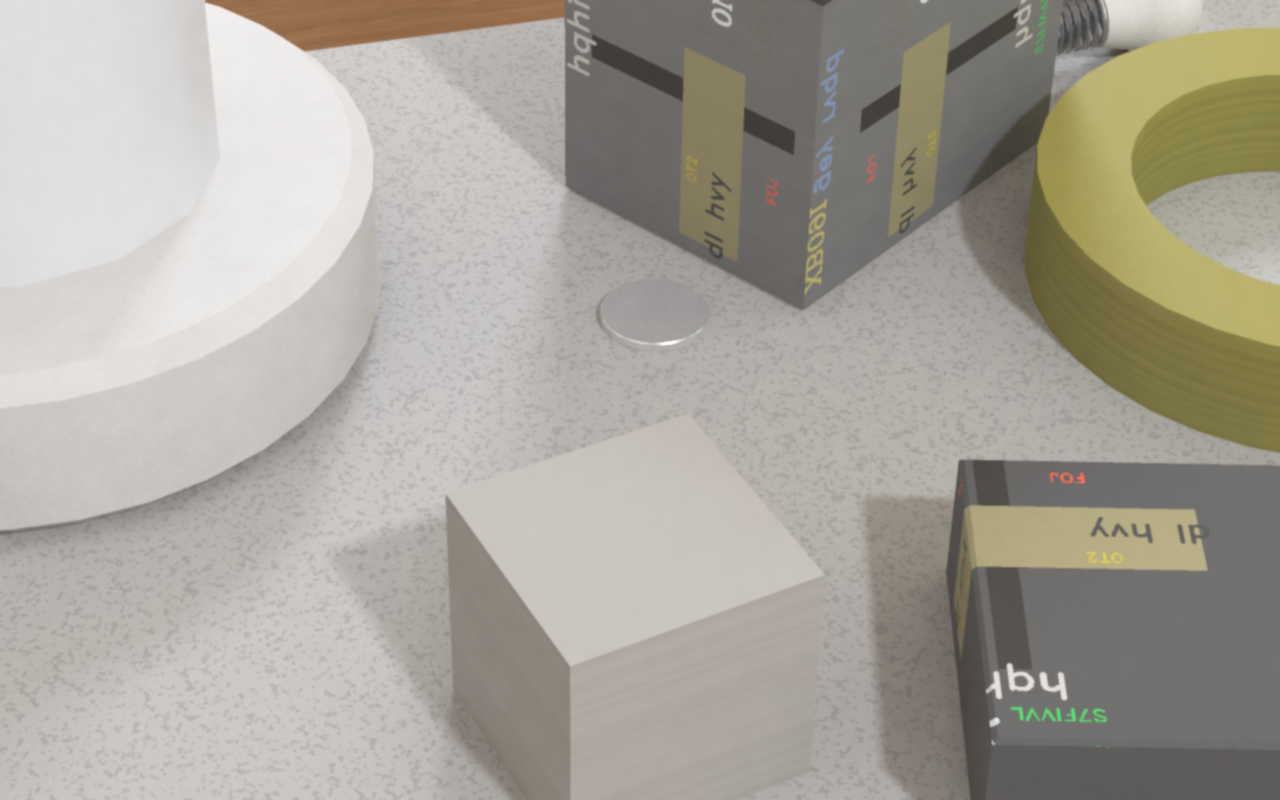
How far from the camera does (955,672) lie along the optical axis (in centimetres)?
46.7

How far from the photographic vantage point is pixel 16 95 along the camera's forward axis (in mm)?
466

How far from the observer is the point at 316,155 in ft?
1.712

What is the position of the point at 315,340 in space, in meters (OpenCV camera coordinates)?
(-0.059, -0.011, 0.504)

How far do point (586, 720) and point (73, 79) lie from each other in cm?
14.5

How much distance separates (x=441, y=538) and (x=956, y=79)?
0.144 m

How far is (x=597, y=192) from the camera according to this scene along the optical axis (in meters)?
0.569

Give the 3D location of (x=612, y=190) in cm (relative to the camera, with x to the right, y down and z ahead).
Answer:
(-0.6, -4.3, 56.5)

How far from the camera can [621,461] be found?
1.448 ft

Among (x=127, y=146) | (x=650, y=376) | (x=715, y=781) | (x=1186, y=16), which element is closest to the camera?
(x=715, y=781)

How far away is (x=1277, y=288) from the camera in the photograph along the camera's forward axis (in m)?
0.512

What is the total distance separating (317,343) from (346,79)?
4.65 inches

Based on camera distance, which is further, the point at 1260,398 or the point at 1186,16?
the point at 1186,16

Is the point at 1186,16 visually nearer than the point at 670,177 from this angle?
No

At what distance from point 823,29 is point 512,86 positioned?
119 mm

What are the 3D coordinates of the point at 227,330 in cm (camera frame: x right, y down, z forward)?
(-7.2, -1.2, 48.4)

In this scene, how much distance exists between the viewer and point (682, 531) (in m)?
0.429

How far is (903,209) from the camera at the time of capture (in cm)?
55.7

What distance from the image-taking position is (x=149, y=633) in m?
0.472

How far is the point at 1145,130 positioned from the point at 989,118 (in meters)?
0.032

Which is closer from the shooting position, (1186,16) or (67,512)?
(67,512)

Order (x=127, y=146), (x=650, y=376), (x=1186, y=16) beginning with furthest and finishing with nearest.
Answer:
(x=1186, y=16)
(x=650, y=376)
(x=127, y=146)

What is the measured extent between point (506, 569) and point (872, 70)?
0.489 ft
